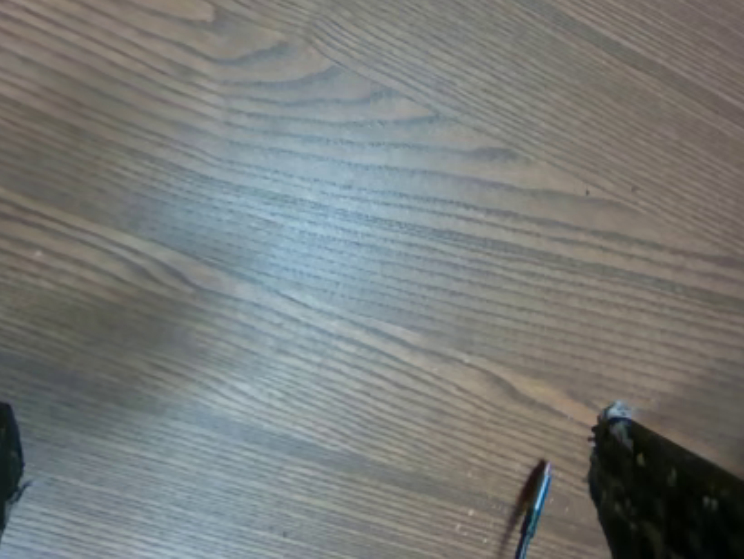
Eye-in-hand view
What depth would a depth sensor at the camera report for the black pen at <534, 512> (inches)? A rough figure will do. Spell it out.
fourteen inches
